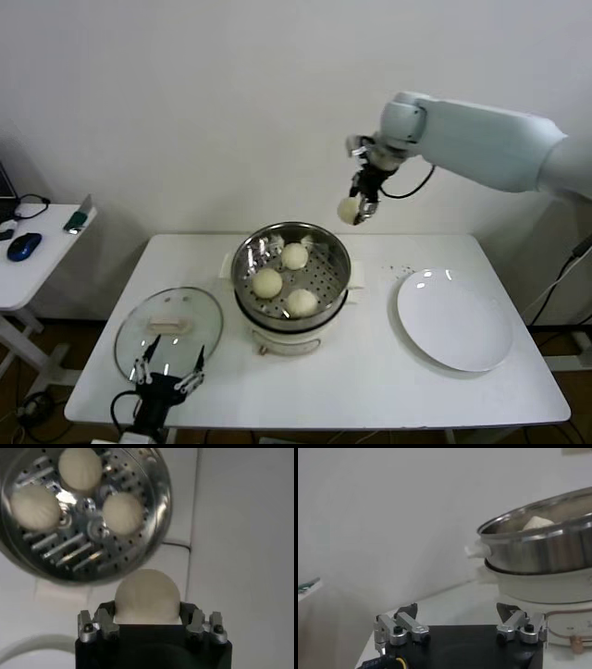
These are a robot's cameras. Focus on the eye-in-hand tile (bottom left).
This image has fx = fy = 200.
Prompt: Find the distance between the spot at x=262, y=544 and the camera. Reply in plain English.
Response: The spot at x=262, y=544 is at a depth of 67.0 cm.

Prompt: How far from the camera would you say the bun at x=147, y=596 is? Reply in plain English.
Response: The distance from the camera to the bun at x=147, y=596 is 22.7 cm.

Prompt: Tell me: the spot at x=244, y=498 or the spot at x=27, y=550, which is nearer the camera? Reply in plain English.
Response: Weighing the spot at x=244, y=498 against the spot at x=27, y=550 for camera distance, the nearer is the spot at x=27, y=550.

